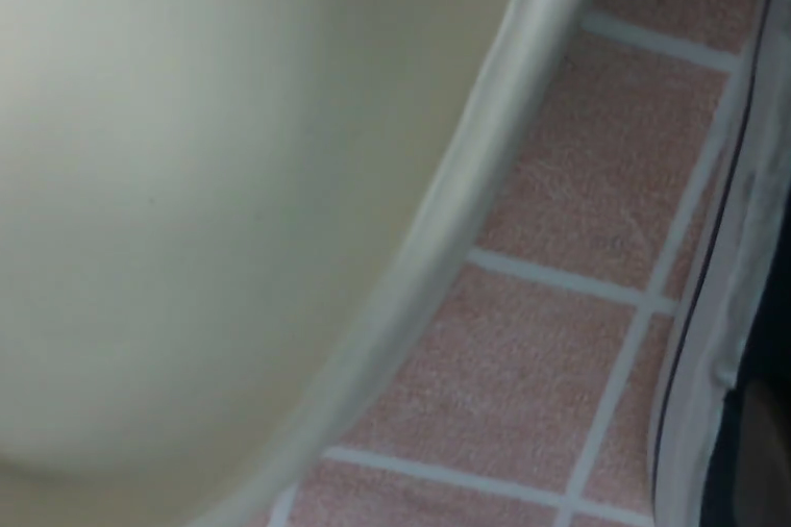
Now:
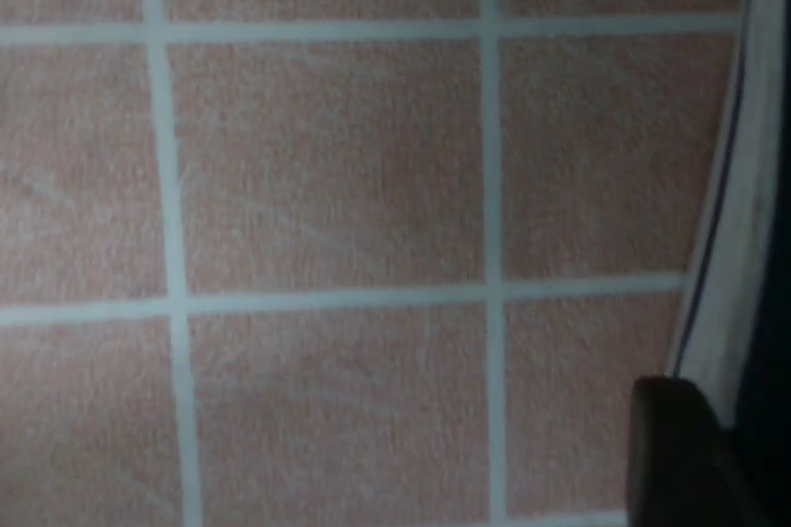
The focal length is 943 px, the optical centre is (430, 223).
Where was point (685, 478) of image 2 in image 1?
on the gripper
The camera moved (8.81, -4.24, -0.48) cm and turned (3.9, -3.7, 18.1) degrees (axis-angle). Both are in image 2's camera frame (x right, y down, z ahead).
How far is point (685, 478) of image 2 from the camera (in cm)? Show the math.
Match in image 1: it moves with the camera, so can't triangulate
Estimated depth ≈ 9.1 cm
